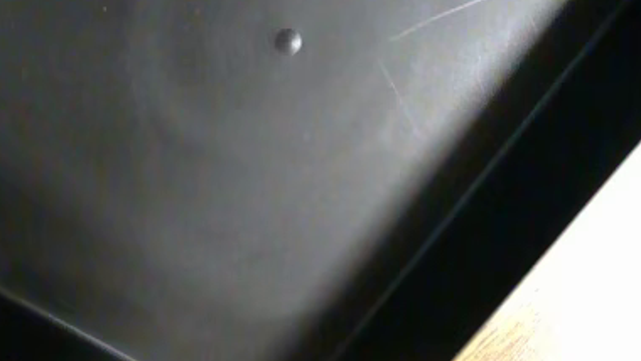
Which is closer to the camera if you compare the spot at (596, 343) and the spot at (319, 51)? spot at (319, 51)
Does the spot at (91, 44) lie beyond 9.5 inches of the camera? No.
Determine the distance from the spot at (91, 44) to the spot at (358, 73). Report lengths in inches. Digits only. 3.3
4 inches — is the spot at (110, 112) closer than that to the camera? No.
